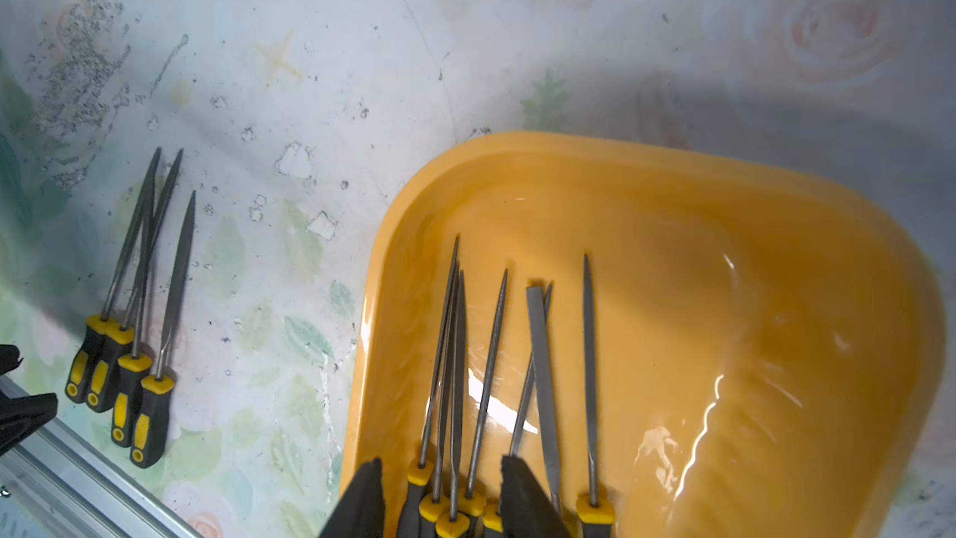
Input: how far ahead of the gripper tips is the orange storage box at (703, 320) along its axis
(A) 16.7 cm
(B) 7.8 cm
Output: (B)
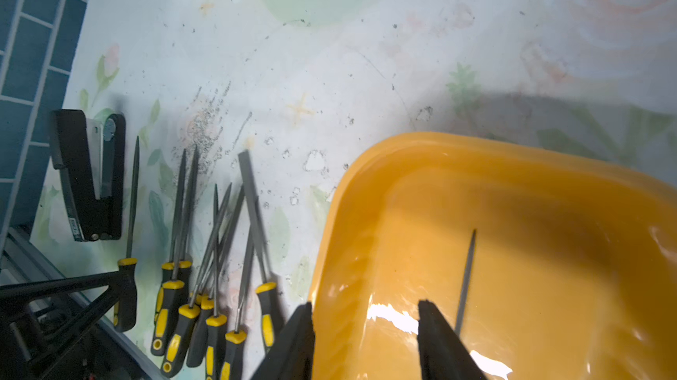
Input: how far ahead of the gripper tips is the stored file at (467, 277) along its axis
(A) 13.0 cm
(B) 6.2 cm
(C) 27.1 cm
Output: (B)
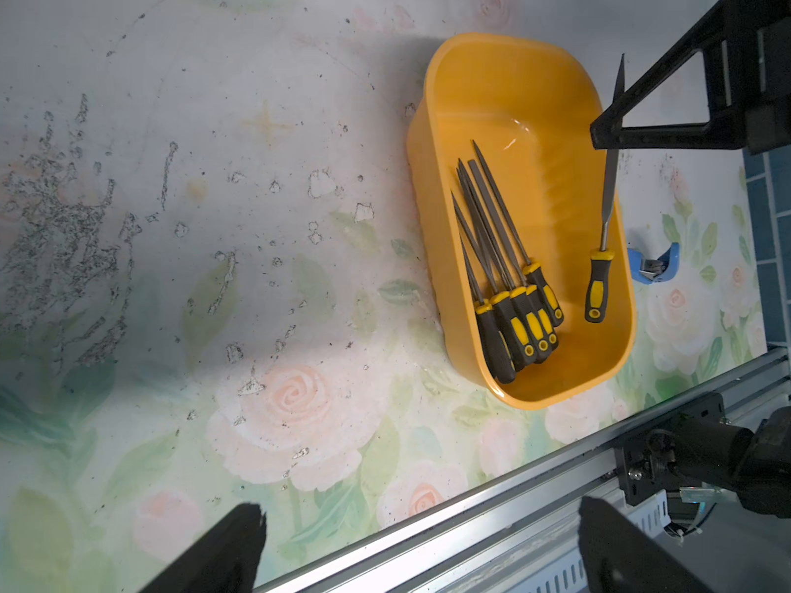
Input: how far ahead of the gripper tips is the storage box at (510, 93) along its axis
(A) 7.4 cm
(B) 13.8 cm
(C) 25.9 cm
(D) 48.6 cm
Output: (C)
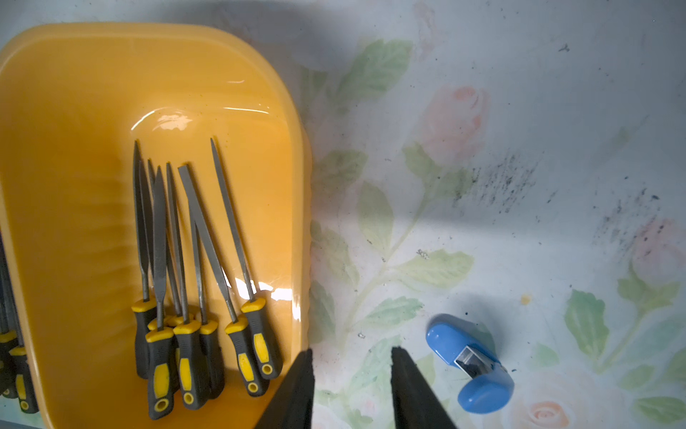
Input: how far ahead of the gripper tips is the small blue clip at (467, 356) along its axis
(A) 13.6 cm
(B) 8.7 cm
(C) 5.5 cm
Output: (C)
